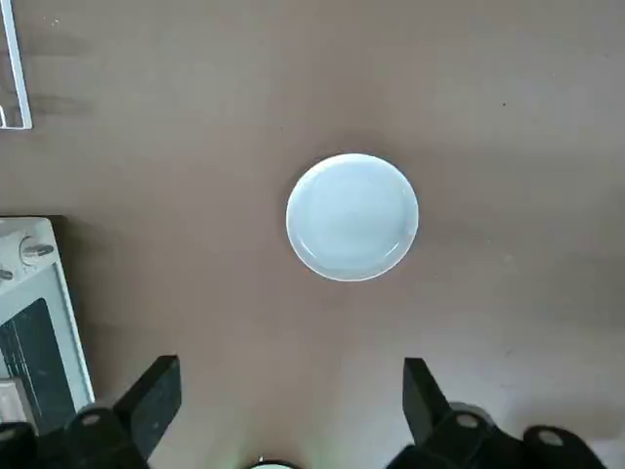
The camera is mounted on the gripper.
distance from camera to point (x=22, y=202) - 21 inches.
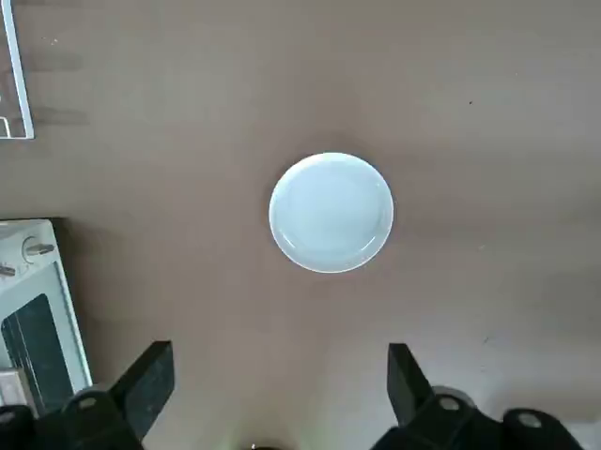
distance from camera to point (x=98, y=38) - 19 inches.
